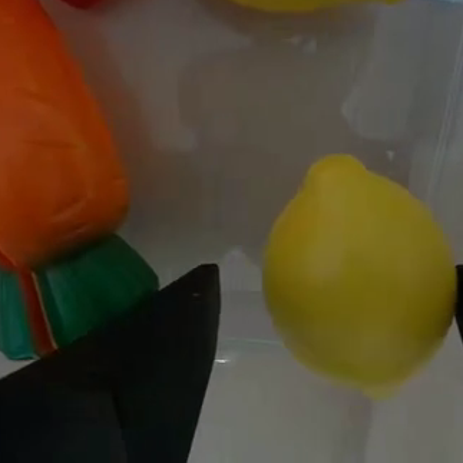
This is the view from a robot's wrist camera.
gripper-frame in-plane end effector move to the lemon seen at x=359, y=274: Right by 0.00 metres; up by 0.01 metres.
